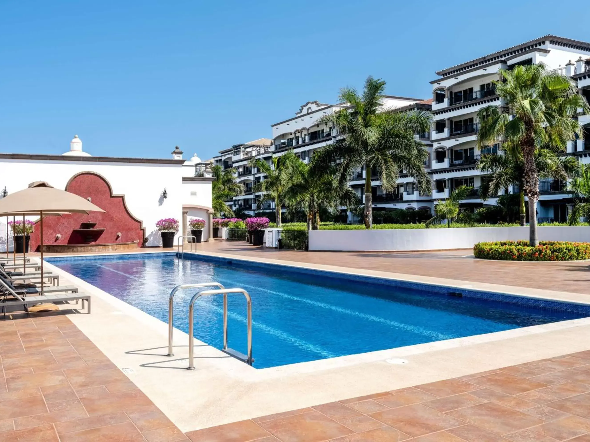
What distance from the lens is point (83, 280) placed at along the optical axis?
48.8 ft

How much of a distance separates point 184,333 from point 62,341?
5.03 ft

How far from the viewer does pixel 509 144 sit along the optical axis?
1946 centimetres

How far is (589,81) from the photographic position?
3702 centimetres

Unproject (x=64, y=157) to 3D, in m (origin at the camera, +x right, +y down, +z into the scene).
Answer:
(-11.48, -3.17, 25.65)

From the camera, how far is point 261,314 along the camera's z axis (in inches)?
407

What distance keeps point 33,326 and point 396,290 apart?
767 cm

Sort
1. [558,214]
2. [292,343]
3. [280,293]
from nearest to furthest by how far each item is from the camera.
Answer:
1. [292,343]
2. [280,293]
3. [558,214]

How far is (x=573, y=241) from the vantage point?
22735 millimetres

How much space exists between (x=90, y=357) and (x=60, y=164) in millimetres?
22579

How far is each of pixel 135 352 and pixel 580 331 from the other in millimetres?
5602

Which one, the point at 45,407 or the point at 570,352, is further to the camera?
the point at 570,352

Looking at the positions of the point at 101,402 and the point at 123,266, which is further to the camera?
the point at 123,266

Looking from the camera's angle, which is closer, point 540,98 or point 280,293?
point 280,293

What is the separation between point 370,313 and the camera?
1010 centimetres

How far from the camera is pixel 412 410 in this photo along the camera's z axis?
3.93 meters

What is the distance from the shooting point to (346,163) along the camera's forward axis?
22926 mm

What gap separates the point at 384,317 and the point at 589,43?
1764 inches

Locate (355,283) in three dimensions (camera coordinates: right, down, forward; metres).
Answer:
(1.58, 1.64, 13.40)

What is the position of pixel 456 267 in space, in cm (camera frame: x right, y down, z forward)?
(487, 140, 1548)

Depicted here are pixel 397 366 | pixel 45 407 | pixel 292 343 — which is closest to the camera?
pixel 45 407

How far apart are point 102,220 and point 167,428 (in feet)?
82.1

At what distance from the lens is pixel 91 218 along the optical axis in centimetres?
2660
